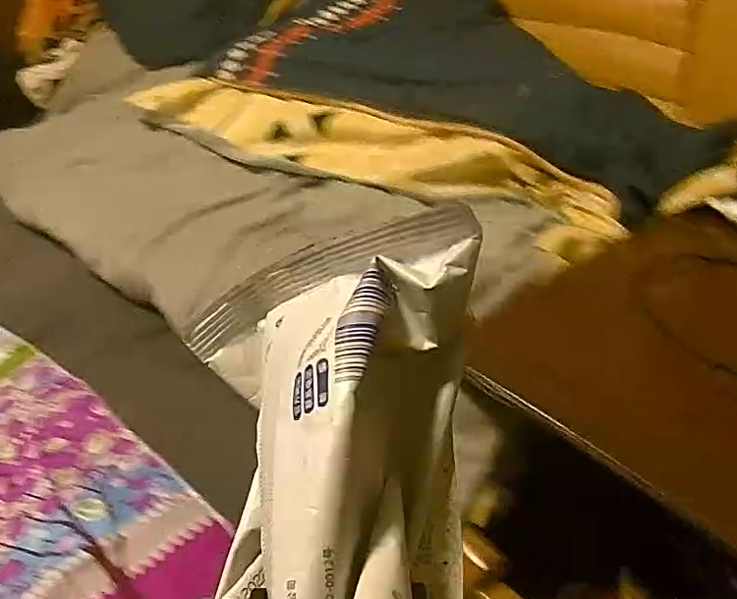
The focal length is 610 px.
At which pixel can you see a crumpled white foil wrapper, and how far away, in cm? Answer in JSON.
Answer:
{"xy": [358, 489], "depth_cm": 10.1}

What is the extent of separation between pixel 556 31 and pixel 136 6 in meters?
0.97

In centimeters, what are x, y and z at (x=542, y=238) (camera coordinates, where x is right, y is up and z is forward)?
(16.5, 6.4, 56.3)

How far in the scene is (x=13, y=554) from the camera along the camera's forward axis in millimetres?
381

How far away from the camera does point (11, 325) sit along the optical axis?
0.70m

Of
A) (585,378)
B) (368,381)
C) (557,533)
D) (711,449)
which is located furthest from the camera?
(557,533)

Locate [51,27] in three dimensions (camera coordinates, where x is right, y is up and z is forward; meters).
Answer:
(-0.997, 0.972, 1.671)

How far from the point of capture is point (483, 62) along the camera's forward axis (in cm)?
76.7

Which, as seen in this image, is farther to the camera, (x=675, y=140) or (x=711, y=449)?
(x=675, y=140)

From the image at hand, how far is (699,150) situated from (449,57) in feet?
1.14

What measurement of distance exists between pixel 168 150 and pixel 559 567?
2.564 ft

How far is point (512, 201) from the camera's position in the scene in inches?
25.45

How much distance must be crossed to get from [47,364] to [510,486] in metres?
0.51

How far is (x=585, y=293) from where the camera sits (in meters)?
0.47

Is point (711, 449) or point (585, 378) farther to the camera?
point (585, 378)

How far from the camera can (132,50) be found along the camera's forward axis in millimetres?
1324

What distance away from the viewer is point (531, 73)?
73.8cm

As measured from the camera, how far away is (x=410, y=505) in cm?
11.3
